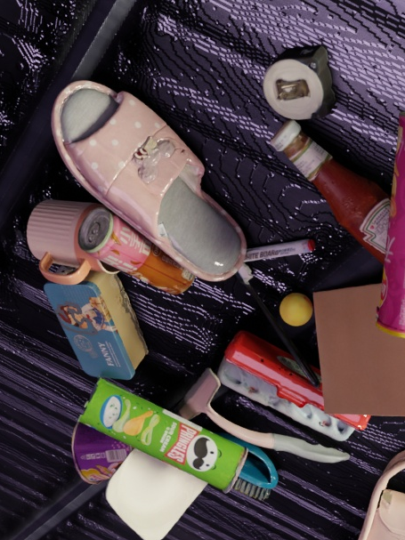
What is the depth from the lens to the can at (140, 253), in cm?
96.2
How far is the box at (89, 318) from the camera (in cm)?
112.4
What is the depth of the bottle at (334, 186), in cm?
85.0
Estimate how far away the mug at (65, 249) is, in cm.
99.9
